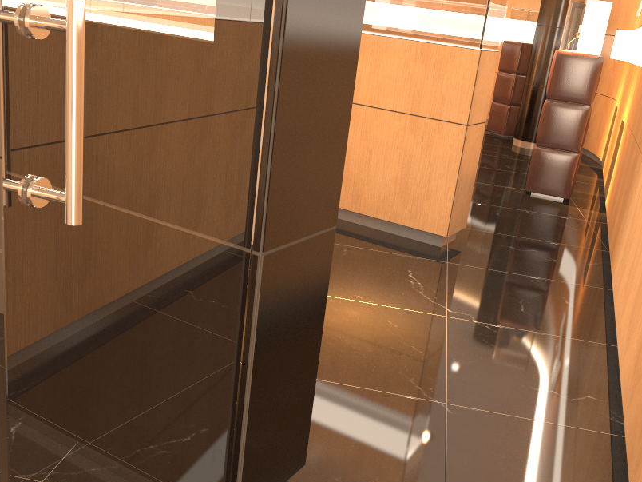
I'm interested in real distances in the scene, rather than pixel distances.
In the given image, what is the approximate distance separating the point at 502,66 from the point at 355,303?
8.48 meters

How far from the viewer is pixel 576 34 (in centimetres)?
697

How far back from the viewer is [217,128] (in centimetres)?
156

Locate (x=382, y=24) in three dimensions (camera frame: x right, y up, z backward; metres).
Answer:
(0.45, 1.57, -5.15)

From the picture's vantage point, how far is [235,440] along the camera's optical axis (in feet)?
6.79

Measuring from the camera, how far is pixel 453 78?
4.95m

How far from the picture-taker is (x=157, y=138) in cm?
135

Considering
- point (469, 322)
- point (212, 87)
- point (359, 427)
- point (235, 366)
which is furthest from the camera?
point (469, 322)

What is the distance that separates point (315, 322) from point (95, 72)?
1.29 metres

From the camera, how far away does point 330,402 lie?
3004mm

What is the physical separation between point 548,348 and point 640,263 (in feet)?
2.17

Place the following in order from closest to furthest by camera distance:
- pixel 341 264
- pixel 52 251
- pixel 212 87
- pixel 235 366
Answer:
pixel 52 251
pixel 212 87
pixel 235 366
pixel 341 264

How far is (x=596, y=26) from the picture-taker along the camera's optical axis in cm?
689

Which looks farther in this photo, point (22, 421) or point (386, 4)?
point (386, 4)

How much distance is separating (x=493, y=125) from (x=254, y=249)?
34.2 ft

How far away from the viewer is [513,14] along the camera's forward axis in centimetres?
1125

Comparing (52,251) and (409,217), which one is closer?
(52,251)

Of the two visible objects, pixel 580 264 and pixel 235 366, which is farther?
pixel 580 264

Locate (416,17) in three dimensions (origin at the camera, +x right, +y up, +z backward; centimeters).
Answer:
(67, 157, -501)

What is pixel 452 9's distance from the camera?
16.0 ft

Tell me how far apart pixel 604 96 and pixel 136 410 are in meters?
10.1

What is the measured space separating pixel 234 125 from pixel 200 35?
0.27m

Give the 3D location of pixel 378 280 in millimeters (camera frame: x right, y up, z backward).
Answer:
(362, -253, -4474)
